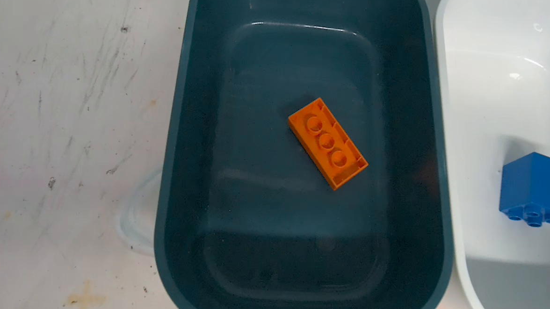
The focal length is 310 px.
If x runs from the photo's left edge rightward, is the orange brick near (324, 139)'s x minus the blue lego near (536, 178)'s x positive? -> no
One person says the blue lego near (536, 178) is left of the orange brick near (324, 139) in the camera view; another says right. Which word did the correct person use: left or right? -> right
